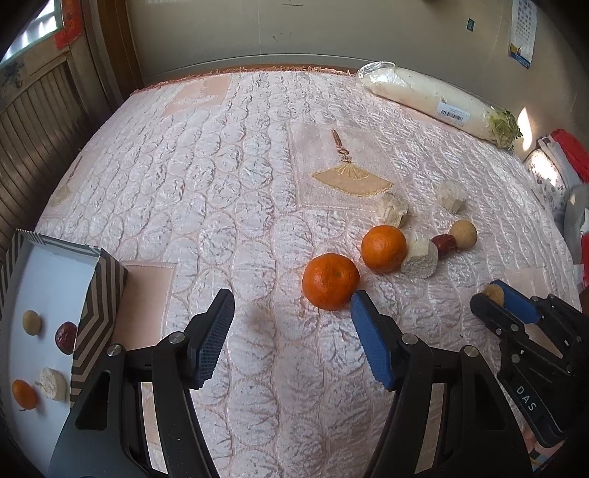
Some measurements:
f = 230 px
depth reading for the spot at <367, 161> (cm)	21.5
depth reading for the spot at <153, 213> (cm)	17.4
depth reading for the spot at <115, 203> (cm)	18.0
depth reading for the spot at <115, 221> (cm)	16.9
